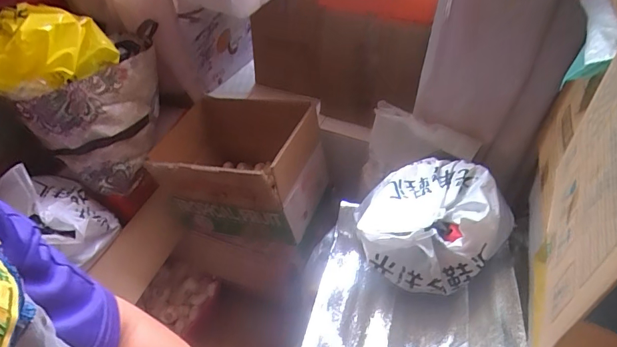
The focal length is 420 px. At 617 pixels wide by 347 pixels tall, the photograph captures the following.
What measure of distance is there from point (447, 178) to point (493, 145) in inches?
8.15

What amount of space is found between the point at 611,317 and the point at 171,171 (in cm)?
86.6

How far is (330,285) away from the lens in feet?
2.760

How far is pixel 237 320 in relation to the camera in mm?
1164

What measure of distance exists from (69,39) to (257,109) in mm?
453

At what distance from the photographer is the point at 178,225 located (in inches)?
43.58

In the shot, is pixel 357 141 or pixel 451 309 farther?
pixel 357 141

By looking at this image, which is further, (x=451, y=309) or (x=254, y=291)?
(x=254, y=291)

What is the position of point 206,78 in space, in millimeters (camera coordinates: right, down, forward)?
(-301, -282, 1246)

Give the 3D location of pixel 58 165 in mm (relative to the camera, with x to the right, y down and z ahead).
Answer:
(-623, -21, 1050)

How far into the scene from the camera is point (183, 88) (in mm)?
1275

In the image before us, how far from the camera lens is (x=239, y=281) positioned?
3.727 ft

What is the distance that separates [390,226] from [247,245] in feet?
1.466

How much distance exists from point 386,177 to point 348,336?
33.0 cm

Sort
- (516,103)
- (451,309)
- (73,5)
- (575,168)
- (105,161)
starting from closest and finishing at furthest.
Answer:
1. (575,168)
2. (451,309)
3. (516,103)
4. (105,161)
5. (73,5)

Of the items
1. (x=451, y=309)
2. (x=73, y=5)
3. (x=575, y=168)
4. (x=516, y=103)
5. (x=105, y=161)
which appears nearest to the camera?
(x=575, y=168)

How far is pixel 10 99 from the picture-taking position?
93.5 cm

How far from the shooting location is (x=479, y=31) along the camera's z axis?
823 mm

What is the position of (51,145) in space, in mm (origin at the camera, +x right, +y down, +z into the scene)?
(-617, -68, 1013)

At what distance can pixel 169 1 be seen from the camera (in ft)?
3.660

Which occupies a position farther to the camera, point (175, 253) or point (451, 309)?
point (175, 253)

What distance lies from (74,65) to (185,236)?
1.598 ft

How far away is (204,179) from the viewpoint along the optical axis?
946mm
